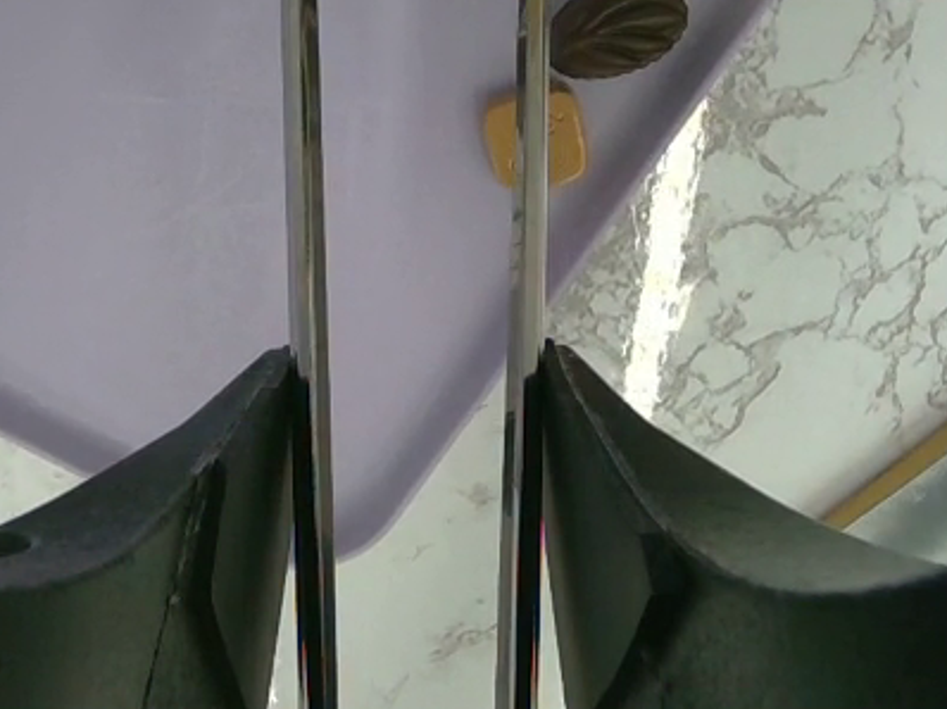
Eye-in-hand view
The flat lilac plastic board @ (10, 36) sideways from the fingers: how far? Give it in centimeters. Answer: 10.6 to the left
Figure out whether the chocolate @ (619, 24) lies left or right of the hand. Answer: right
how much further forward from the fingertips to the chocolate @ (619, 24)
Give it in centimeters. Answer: 10.7
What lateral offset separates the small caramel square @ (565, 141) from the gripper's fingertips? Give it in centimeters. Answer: 3.9 to the right
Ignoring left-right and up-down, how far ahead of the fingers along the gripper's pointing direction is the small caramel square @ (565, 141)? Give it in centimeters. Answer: 9.8
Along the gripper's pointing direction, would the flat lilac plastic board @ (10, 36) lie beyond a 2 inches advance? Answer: Yep.
